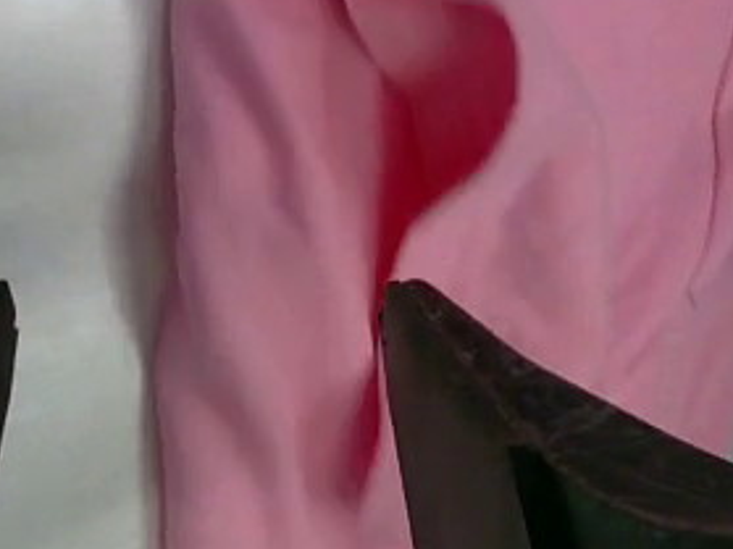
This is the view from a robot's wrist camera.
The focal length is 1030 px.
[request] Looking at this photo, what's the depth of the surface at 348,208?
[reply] 17.8 centimeters.
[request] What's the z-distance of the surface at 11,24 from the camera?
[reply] 15.2 centimeters.
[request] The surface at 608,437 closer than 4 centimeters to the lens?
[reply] Nope.
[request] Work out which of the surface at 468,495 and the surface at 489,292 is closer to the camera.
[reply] The surface at 468,495.
